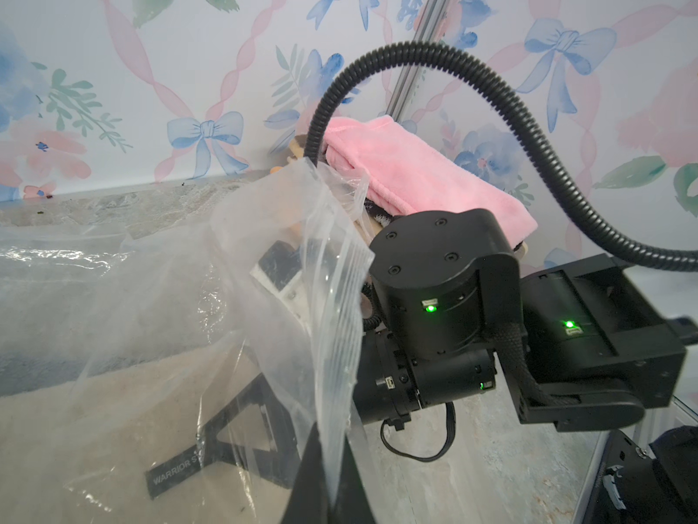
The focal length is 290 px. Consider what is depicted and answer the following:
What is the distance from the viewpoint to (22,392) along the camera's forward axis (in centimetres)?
25.4

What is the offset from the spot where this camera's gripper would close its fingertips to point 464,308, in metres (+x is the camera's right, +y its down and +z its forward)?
(0.063, -0.030, 0.054)

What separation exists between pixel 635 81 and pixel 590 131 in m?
0.080

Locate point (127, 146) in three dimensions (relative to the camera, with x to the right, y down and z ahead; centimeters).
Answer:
(-36.7, -17.9, 46.0)

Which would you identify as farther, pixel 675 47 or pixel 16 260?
pixel 675 47

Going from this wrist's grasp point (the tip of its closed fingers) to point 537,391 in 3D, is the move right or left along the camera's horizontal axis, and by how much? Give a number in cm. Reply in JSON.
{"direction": "right", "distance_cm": 10.6}

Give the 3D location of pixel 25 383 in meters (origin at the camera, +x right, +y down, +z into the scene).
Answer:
(-0.312, 0.109, 0.257)

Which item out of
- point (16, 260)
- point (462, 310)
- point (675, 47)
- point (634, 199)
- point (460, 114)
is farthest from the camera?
point (460, 114)

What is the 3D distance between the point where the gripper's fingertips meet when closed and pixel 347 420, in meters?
0.014

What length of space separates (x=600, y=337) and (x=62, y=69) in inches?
23.99

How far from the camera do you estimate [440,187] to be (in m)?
0.472

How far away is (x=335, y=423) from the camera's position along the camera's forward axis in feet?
0.276

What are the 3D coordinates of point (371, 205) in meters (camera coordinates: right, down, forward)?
(0.035, -0.087, 0.487)

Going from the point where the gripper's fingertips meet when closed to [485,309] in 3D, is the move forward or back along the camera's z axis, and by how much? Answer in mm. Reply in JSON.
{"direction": "forward", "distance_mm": 58}

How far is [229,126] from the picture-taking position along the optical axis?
1.835 ft

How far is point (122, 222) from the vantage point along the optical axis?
41.8 cm

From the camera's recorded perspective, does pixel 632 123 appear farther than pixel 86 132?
Yes

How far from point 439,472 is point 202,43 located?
0.651m

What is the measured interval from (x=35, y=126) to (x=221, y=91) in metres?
0.268

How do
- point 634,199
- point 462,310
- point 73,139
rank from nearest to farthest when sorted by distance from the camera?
point 462,310 < point 73,139 < point 634,199

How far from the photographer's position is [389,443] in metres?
0.343

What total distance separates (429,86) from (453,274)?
0.777 m

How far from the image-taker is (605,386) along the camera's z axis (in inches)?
6.13

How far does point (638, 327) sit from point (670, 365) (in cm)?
2.0

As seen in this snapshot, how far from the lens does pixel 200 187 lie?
0.533m

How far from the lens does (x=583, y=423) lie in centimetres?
16.2

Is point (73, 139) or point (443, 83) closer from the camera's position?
point (73, 139)
